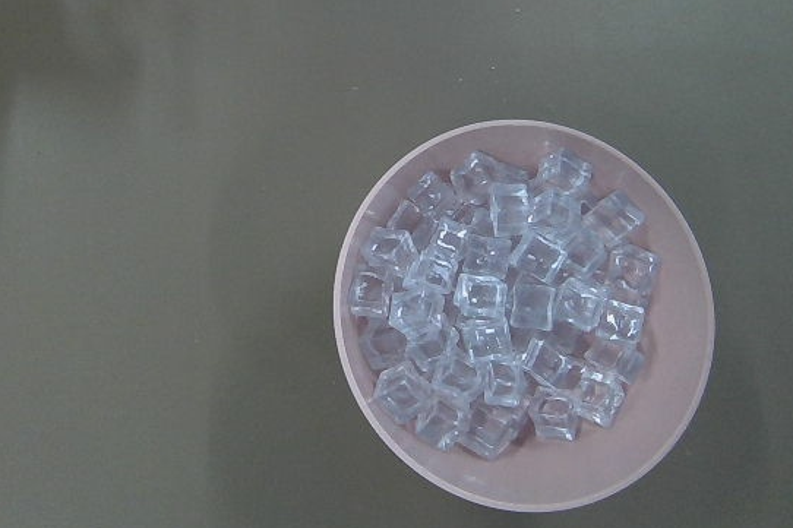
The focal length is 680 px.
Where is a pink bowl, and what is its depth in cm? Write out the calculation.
Location: (540, 476)
Opposite edges: (523, 120), (523, 511)
Apparent span = 511 − 120 = 391 px
Physical span ≈ 19.9 cm
Depth = focal length × physical span ÷ apparent span = 680 × 19.9 ÷ 391 = 34.6 cm
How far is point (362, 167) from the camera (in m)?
0.462
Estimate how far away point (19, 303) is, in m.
0.425
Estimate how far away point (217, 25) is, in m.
0.478
